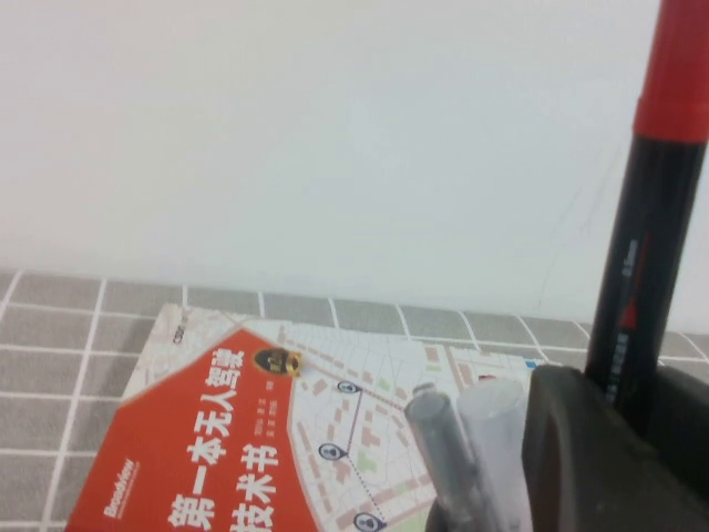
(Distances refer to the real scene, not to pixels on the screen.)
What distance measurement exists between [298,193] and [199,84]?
0.089 meters

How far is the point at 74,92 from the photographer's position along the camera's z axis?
37.7 cm

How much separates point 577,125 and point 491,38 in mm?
85

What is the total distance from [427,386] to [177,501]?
0.523ft

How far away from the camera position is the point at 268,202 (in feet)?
1.403

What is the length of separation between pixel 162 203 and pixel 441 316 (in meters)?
0.210

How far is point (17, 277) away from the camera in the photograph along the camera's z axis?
0.428 meters

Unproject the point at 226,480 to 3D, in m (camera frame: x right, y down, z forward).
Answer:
(-0.051, 0.086, 0.282)

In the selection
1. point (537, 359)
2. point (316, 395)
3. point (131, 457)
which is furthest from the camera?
point (537, 359)

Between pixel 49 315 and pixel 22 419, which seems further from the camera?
pixel 49 315

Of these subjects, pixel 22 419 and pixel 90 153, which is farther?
pixel 90 153

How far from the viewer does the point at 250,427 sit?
0.317 metres

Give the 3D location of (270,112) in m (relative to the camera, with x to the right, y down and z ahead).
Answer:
(-0.045, -0.096, 0.397)

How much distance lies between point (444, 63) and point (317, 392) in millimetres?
205

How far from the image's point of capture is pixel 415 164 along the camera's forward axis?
429 mm

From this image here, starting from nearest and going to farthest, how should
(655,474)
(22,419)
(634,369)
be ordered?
(655,474), (634,369), (22,419)

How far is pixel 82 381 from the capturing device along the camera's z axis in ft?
1.154

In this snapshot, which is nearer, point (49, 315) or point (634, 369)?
point (634, 369)

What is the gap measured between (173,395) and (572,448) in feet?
0.900

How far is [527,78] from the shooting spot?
1.343 feet

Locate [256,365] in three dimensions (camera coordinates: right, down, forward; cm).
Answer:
(-5.0, 4.9, 36.7)

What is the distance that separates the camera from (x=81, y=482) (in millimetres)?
288

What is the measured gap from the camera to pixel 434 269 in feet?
1.554
